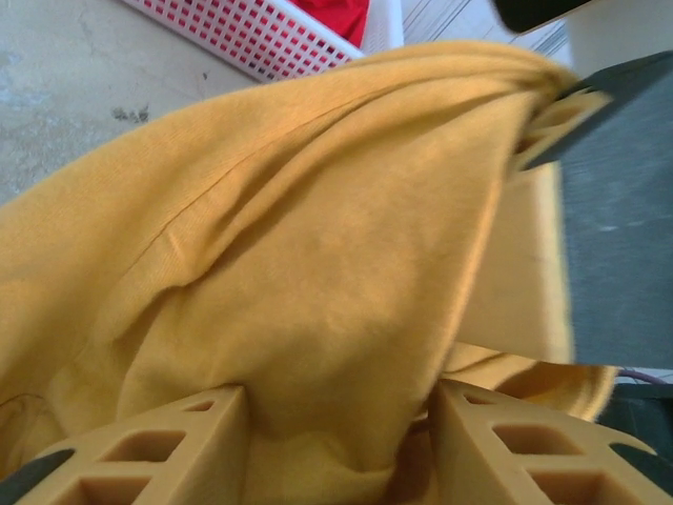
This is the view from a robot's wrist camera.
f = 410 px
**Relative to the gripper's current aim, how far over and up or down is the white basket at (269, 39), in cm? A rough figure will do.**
left by 6 cm, up by 8 cm

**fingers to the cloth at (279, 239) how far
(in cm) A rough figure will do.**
approximately 4 cm

